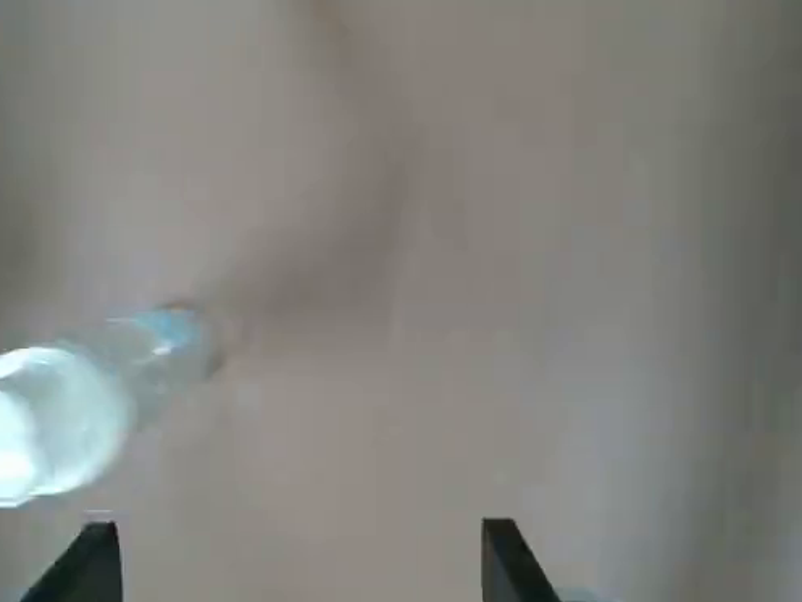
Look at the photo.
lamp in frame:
Nope
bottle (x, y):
(66, 410)
